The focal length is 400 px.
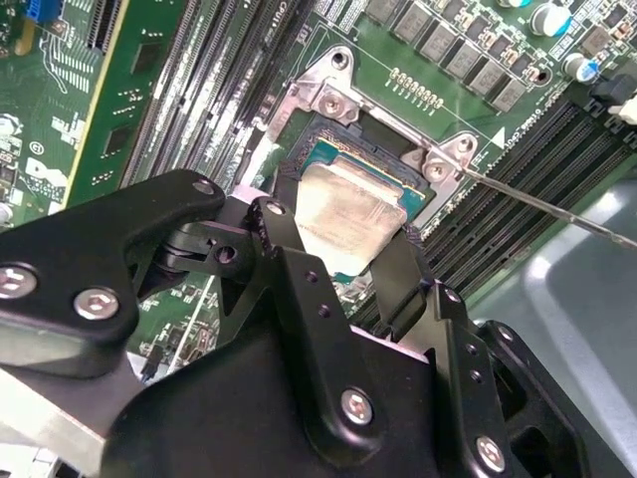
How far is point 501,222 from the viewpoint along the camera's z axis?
165 millimetres

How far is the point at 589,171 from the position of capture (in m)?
0.150

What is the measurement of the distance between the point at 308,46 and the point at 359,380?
0.107 m

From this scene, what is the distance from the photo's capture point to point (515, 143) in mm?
146

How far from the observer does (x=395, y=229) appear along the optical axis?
148mm

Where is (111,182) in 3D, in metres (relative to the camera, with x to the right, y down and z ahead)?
(-0.076, -0.020, 0.146)

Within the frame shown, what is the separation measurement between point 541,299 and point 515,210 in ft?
0.131

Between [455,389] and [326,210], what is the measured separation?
0.081m

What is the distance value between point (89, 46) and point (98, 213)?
7.5 centimetres

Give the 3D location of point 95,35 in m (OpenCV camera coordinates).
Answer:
(-0.067, -0.061, 0.118)

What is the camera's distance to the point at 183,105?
138mm

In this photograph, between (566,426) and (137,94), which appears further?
(137,94)

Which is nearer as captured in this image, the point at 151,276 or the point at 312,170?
the point at 151,276

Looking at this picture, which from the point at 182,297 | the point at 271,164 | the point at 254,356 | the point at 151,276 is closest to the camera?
the point at 254,356

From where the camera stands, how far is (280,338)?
2.99 inches

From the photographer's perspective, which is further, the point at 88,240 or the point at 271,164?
the point at 271,164

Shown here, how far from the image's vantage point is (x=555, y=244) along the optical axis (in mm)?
171

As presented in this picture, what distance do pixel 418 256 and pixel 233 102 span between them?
0.084 m

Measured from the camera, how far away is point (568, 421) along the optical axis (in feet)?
0.286

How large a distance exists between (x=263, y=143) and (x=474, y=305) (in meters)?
0.127

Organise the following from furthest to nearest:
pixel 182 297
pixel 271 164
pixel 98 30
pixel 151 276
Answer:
pixel 182 297 > pixel 271 164 > pixel 98 30 > pixel 151 276

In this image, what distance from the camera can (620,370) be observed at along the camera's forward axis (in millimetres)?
129

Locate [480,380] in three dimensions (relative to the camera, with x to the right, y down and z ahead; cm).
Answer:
(3.5, 3.1, 8.4)
